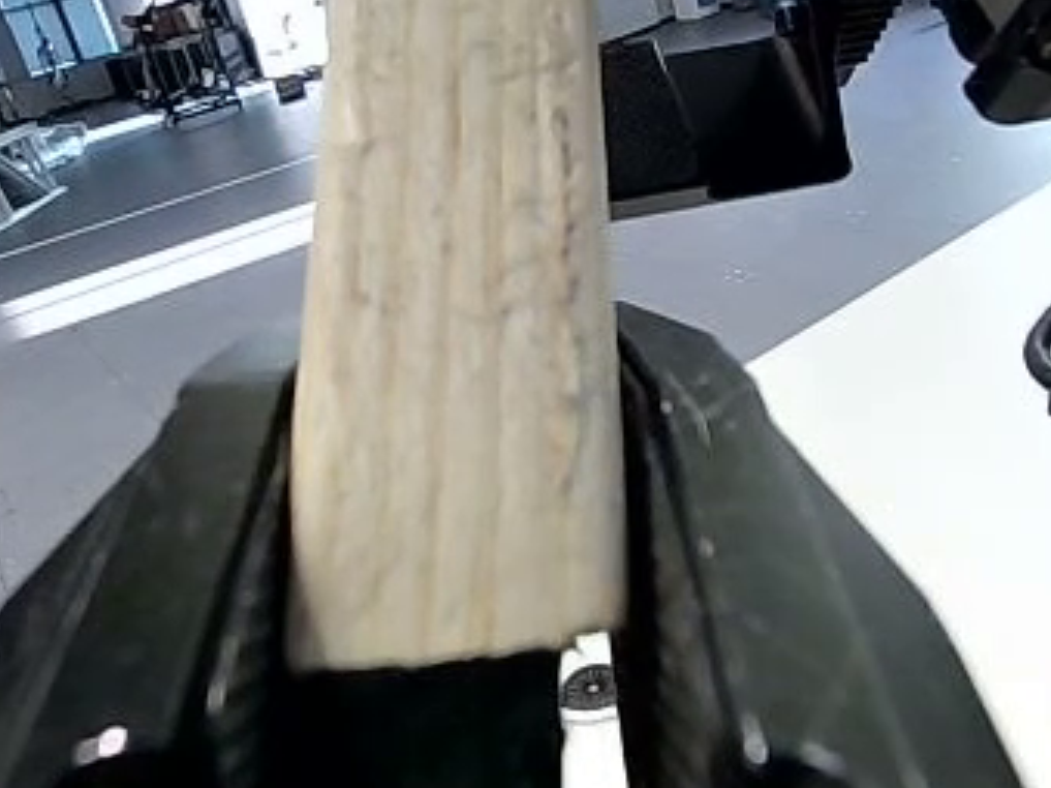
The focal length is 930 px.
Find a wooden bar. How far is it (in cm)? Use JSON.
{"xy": [454, 423], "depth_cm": 6.8}
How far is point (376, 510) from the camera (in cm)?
6.5
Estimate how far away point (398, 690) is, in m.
0.062
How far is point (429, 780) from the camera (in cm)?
6.0
